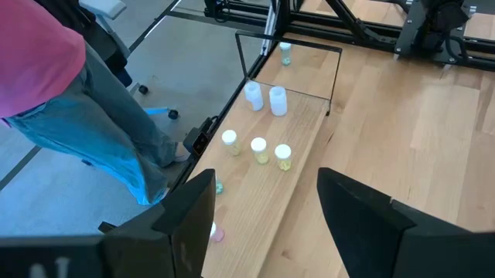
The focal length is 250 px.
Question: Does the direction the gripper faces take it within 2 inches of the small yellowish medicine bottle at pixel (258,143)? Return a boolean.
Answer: False

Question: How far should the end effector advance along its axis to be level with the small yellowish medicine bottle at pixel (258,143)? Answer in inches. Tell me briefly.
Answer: 12.1 inches or so.

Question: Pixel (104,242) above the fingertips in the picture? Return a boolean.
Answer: False.

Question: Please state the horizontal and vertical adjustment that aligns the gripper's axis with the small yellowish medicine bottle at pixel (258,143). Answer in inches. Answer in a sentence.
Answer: Move 0.4 inches right and 4.2 inches down.

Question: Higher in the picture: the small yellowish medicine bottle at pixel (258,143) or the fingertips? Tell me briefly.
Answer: The small yellowish medicine bottle at pixel (258,143) is higher in the picture.

